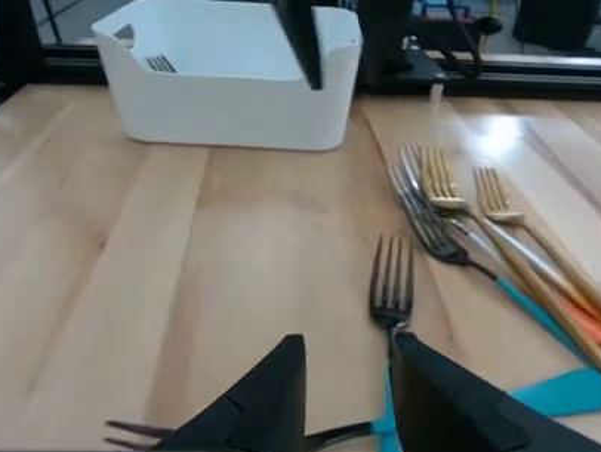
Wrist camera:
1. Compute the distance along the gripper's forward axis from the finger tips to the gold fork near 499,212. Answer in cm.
21.8 cm
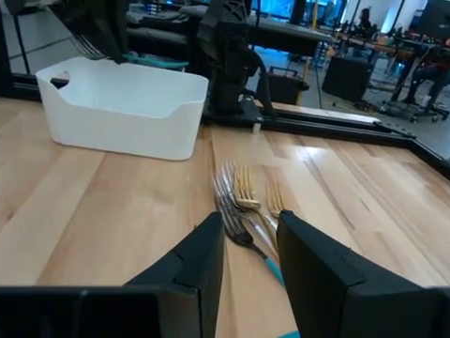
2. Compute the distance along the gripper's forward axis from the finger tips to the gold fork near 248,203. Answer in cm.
19.5 cm
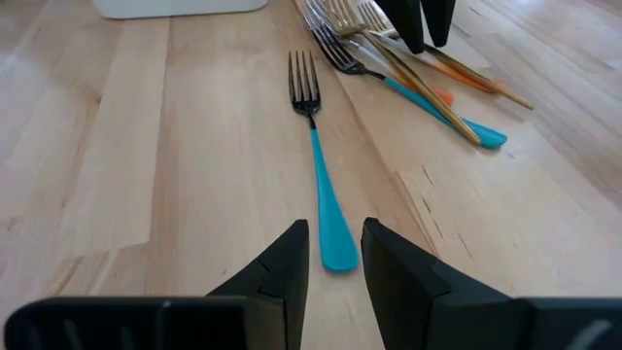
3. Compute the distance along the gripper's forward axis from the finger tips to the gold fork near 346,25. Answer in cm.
22.1 cm
